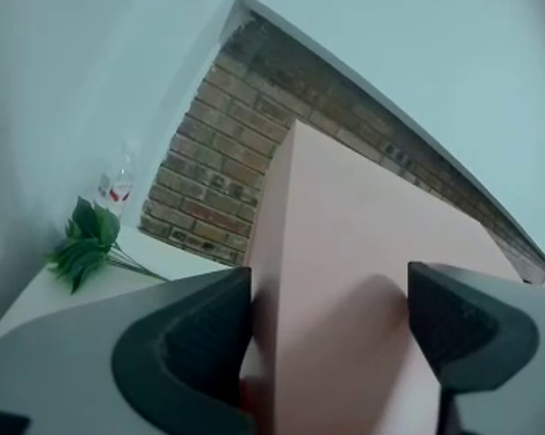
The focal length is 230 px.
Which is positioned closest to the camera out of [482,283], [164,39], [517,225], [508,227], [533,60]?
[482,283]

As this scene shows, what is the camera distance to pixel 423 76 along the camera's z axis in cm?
59.2

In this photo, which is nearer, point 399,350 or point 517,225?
point 399,350

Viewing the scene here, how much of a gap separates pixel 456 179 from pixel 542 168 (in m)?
1.004

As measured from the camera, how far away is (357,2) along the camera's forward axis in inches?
18.12

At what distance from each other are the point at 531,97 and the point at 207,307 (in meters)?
1.787

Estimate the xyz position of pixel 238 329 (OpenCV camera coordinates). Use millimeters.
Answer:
(-13, 40, 85)

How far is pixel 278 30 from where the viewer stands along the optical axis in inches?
23.74

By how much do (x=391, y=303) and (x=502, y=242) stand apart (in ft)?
7.384

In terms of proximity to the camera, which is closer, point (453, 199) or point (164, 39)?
point (164, 39)

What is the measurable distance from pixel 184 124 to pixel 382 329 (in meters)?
0.769

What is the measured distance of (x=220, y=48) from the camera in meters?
0.610

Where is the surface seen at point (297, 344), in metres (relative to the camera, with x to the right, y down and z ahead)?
(0.006, 0.041, 0.074)

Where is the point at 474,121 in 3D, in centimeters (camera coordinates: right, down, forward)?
(86.9, -38.2, 70.7)

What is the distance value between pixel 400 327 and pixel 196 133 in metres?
0.762

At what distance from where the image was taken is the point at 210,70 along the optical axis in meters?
0.639

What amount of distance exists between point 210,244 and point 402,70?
35.84 inches

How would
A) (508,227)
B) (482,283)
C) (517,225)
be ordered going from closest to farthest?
(482,283)
(517,225)
(508,227)

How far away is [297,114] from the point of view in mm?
738

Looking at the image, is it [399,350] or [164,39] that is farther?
[164,39]

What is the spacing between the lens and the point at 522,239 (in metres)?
1.519

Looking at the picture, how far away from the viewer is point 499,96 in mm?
675

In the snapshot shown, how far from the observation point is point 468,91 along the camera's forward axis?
0.642 meters
